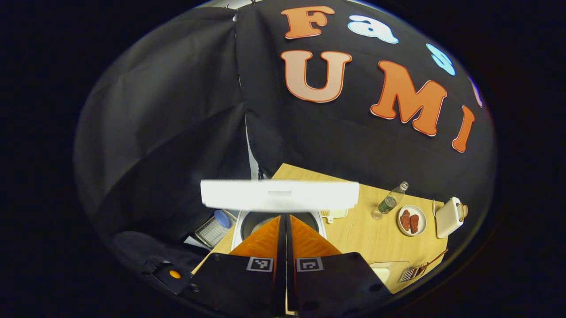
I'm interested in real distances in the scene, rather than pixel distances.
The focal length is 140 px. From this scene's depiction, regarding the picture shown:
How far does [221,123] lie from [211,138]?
0.11 m

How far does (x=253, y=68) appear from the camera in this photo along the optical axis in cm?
63.6

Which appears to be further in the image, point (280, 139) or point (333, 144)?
point (280, 139)

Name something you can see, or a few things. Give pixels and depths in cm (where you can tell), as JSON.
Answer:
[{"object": "dark inner pot", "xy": [258, 219]}, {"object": "wooden table", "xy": [367, 234], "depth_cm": 40.8}, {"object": "rice cooker", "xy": [259, 195]}]

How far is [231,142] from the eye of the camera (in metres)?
0.89

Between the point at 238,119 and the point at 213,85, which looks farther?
the point at 238,119

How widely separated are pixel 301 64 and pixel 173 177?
2.786ft

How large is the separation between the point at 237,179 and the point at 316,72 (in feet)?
3.33

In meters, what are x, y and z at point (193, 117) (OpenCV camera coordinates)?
(-0.420, -0.235, 0.526)

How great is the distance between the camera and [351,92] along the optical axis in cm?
47.4

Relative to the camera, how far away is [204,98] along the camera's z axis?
21.52 inches

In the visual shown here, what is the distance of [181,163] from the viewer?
54.8 centimetres

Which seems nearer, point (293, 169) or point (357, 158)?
point (357, 158)

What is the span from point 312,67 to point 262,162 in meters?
0.88

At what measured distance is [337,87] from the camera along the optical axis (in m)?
0.49

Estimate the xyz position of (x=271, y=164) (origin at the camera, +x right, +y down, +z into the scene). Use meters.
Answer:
(-0.098, 0.028, 1.146)

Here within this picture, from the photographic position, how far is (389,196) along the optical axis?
1.303 ft

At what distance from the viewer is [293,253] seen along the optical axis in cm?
7.8
